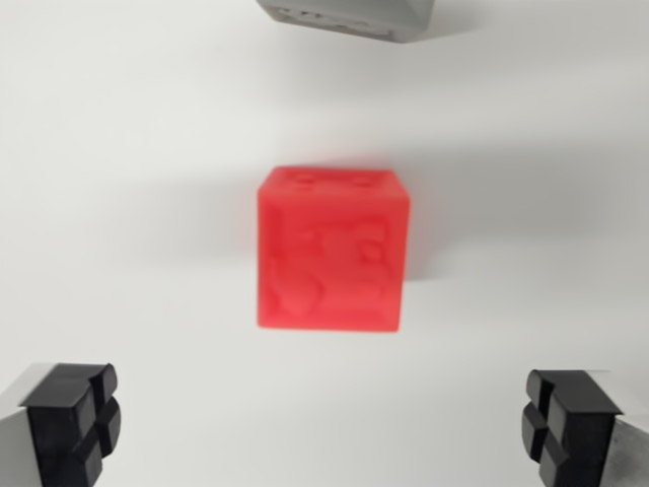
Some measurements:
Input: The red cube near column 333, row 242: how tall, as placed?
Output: 0.056 m
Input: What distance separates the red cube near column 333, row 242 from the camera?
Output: 0.186 m
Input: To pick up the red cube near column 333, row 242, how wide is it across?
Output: 0.053 m
